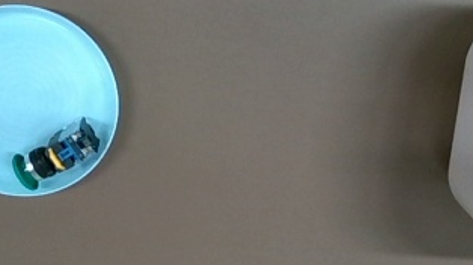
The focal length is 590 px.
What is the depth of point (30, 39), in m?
0.546
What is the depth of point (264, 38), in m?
0.547
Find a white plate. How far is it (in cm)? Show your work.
Position in the image: (15, 71)
Opposite edges: (20, 6), (20, 194)
Size in the image = 194 - 6 = 188 px
Physical size ≈ 18.1 cm
Distance = focal length · physical size / size in the image = 590 · 18.1 / 188 = 56.8 cm
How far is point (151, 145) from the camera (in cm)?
57.0
